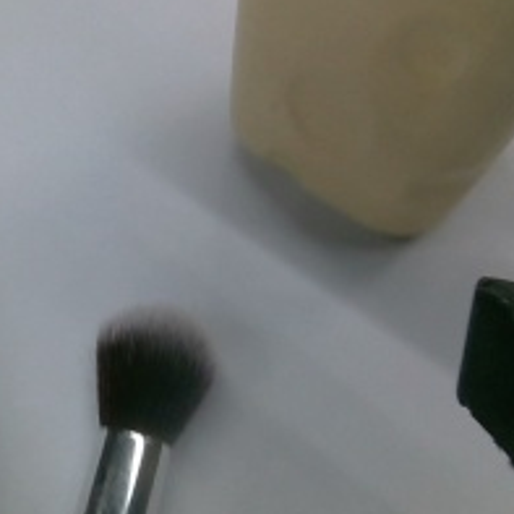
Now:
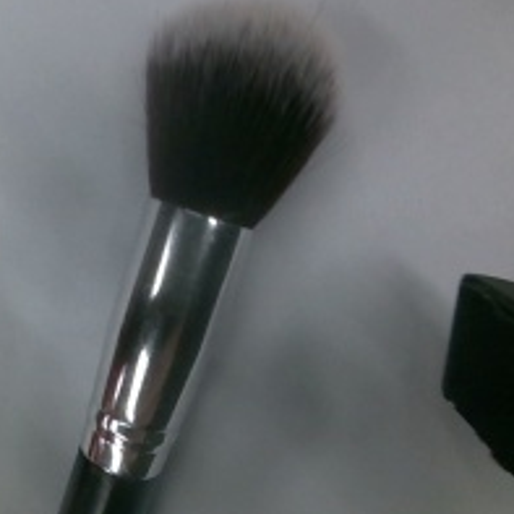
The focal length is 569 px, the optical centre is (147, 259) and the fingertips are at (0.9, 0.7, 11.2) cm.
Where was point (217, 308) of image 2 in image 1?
[151, 499]
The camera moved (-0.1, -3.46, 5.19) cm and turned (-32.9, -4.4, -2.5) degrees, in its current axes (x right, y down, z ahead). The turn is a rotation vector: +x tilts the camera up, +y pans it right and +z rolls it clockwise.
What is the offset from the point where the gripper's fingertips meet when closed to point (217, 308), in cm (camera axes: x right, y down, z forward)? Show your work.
Match in image 1: (151, 499)
Lens distortion: small
Without the rotation = (151, 499) rotated by (32.9, 4.4, 2.5) degrees = (192, 159)
Parallax in y = 159 - 308 = -149 px
Pixels from centre = 159 - 259 = -100 px
Depth = (focal length * move down - pixels from centre * move ahead) / parallax = (569 * (-3.46) - (-100) * 5.19) / (-149) = (-1968.74 - (-519)) / (-149) = -1449.74 / (-149) = 9.7 cm
Right of the camera = (x - centre x) * depth / focal length = (217 - 147) * 9.7 / 569 = 1.2 cm
Down from the camera = (y - centre y) * depth / focal length = (308 - 259) * 9.7 / 569 = 0.8 cm
Offset = (right, down, depth) - fingertips = (1.2, 0.8, 9.7) - (0.9, 0.7, 11.2) = (0.3, 0.1, -1.5) cm
Between the fingers? yes
